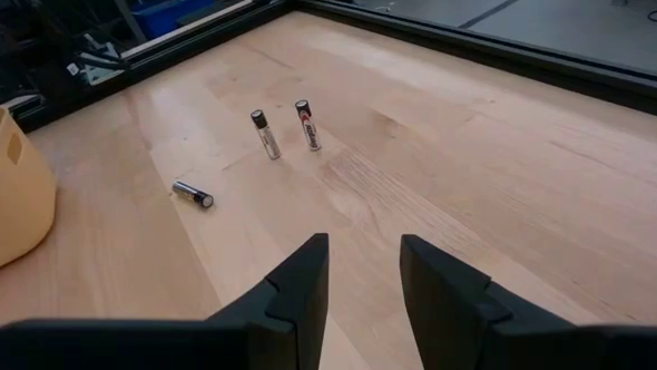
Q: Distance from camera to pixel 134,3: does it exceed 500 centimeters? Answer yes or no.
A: no
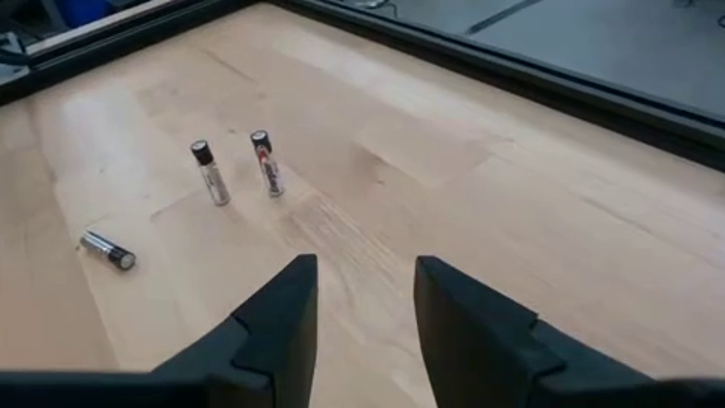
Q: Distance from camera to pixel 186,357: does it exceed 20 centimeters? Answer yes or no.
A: no
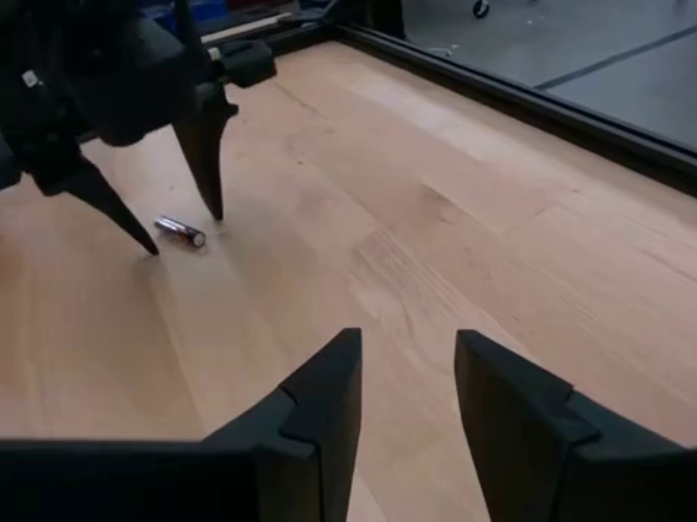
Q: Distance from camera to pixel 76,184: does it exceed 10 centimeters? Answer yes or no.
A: yes
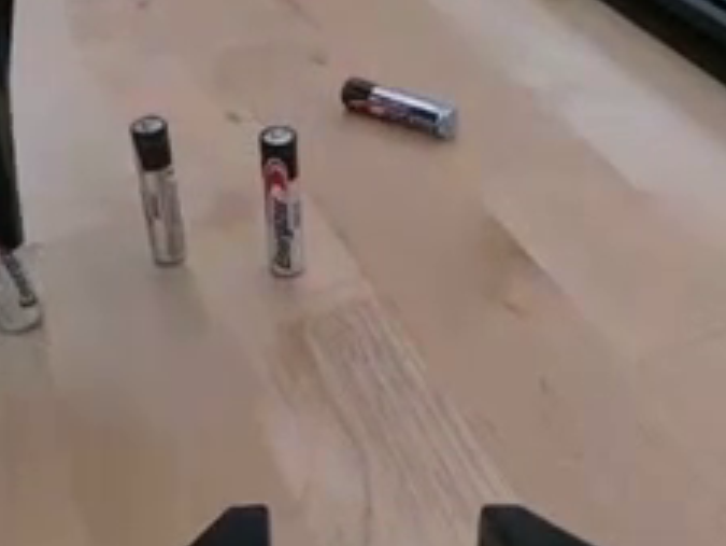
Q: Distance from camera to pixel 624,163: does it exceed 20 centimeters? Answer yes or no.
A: yes
